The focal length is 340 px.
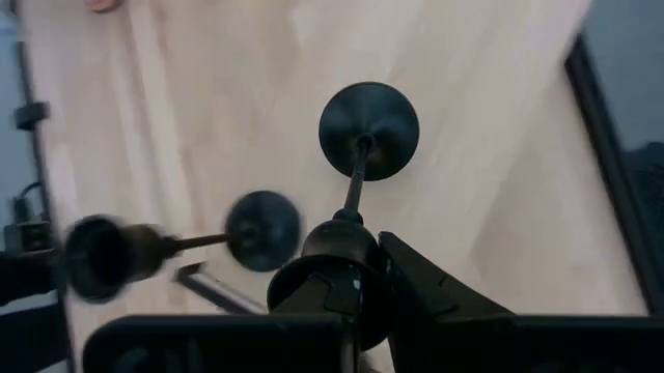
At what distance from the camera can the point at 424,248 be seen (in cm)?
26.6

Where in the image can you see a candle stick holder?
[357,187]

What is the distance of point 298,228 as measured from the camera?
27.6cm

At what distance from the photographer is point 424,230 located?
0.876 feet

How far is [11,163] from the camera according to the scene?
20.21 inches

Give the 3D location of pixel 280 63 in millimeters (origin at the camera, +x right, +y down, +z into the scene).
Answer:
(-72, -170, 455)

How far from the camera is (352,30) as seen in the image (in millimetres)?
291

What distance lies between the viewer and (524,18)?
267mm

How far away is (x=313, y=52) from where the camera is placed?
295mm

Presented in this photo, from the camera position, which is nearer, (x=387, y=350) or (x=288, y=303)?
(x=288, y=303)

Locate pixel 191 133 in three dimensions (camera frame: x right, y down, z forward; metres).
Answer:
(-0.199, -0.078, 0.468)

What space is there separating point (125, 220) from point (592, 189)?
602 mm

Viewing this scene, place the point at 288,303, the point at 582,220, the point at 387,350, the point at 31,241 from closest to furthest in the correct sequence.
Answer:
the point at 288,303, the point at 387,350, the point at 582,220, the point at 31,241

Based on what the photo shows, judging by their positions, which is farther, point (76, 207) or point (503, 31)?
point (76, 207)

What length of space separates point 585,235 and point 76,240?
460mm

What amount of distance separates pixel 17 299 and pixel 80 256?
55.5cm

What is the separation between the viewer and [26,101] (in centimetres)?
51.8

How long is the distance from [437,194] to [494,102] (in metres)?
0.087
